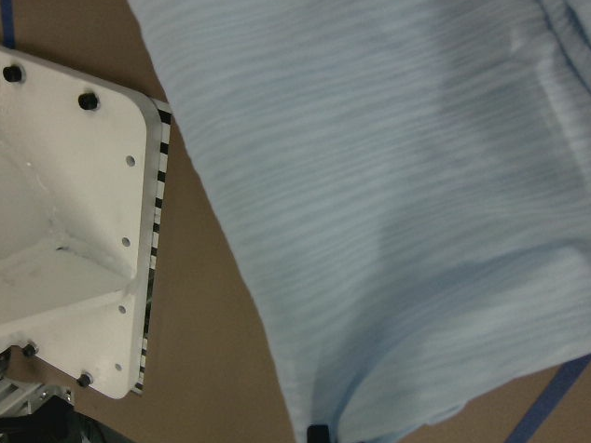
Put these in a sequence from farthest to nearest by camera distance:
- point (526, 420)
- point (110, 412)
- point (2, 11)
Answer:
point (110, 412), point (2, 11), point (526, 420)

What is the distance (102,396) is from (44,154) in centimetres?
23.3

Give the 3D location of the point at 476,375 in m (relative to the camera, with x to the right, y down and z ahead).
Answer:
(0.081, 0.069, 0.193)

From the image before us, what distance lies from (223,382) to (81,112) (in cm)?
22.4

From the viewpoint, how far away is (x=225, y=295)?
307 millimetres

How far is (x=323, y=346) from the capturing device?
198 mm

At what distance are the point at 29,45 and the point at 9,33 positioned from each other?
0.018m

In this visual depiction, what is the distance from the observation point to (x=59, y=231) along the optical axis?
1.107 ft

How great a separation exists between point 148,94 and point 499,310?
23.4 cm

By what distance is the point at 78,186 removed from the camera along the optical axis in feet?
1.027

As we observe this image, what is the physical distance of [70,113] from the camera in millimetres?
290

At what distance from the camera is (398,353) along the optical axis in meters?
0.189

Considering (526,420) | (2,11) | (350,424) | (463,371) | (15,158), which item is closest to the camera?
(350,424)

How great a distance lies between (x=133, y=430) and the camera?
0.407 m

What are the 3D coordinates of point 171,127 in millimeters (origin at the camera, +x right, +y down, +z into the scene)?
(-79, -60, 274)

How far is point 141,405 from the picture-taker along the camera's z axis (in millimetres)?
390

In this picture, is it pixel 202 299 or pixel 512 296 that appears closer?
pixel 512 296

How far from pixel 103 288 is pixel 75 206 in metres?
0.065

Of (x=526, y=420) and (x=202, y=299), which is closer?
(x=526, y=420)

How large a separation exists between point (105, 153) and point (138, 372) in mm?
198

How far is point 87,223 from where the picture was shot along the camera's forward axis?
324 millimetres

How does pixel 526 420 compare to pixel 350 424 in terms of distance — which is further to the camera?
pixel 526 420

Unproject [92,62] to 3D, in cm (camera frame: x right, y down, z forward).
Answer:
(-13.1, -10.3, 27.7)
